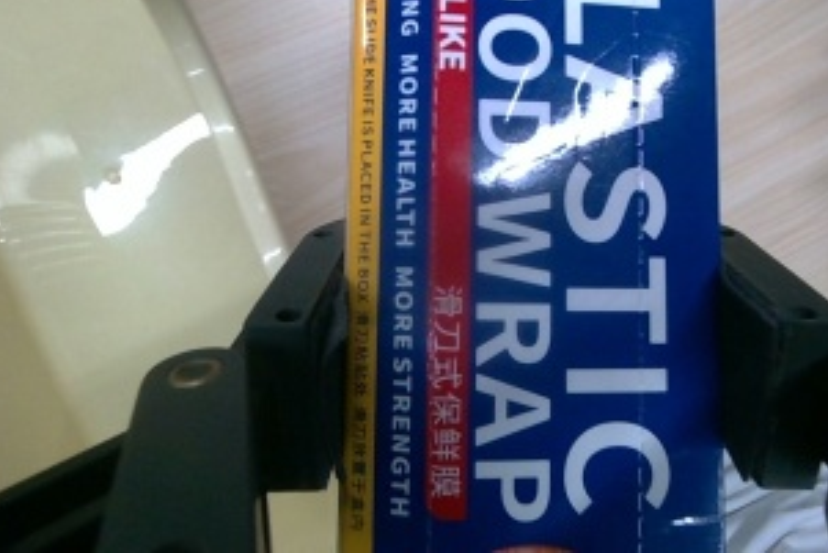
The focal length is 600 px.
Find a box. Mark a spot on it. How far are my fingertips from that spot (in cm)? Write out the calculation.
Where the fingertips would meet: at (510, 262), depth ≈ 11.4 cm
Box: at (535, 215), depth ≈ 8.5 cm
Forward = object depth - fingertip depth = 8.5 - 11.4 = -2.9 cm
Right of the fingertips ≈ 0.1 cm
Down from the fingertips ≈ -0.8 cm
Distance = √(forward² + right² + down²) = √((-2.9)² + 0.1² + (-0.8)²) = 3.0 cm
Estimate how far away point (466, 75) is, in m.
0.086
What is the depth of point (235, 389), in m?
0.064
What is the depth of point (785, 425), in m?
0.075
